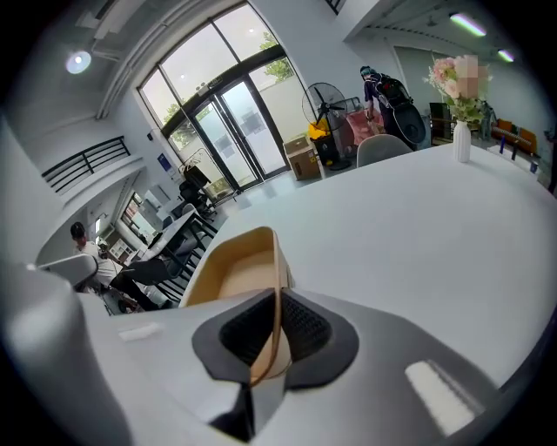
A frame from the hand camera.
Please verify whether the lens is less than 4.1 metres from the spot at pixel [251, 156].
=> Yes
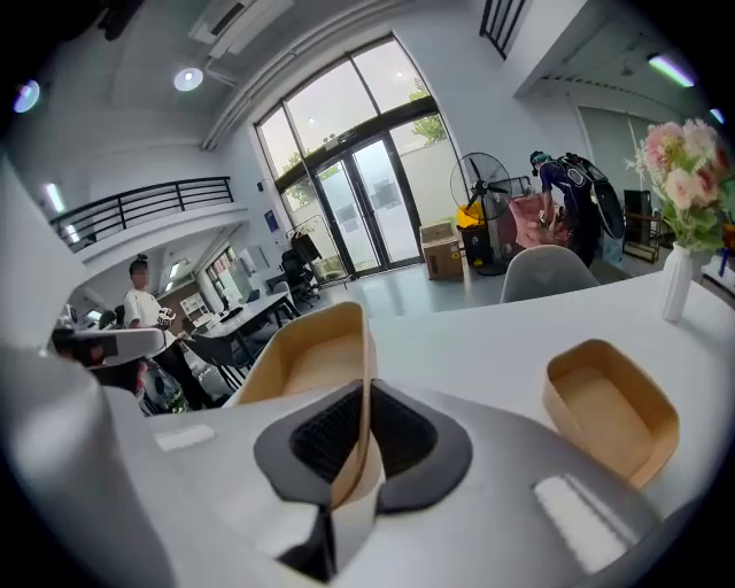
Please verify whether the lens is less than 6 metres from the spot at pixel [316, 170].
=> Yes
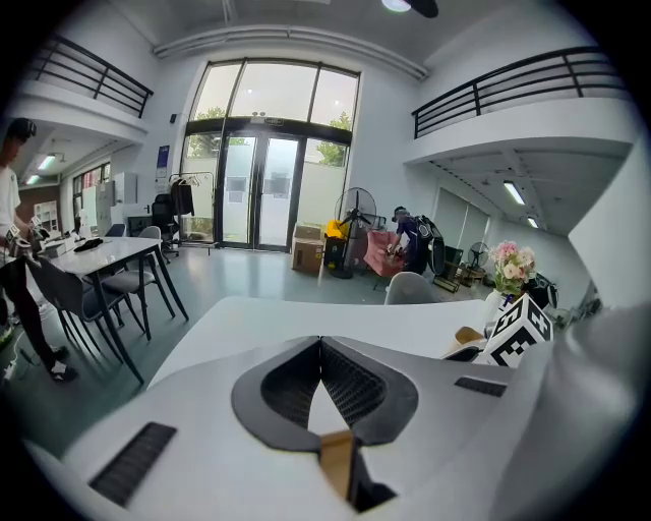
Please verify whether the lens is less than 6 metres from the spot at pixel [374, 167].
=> Yes
